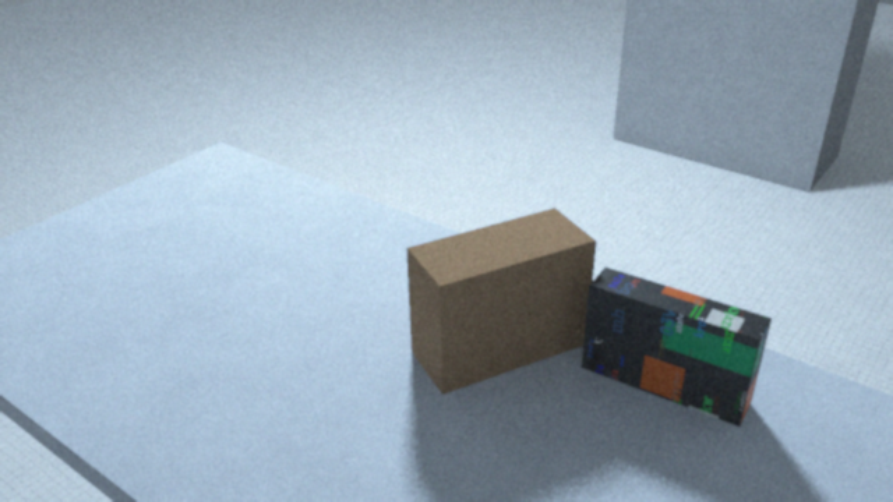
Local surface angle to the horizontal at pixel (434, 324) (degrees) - 90 degrees
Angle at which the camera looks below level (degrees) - 32 degrees
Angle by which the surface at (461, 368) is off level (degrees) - 90 degrees
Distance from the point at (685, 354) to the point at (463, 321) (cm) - 20.5 cm
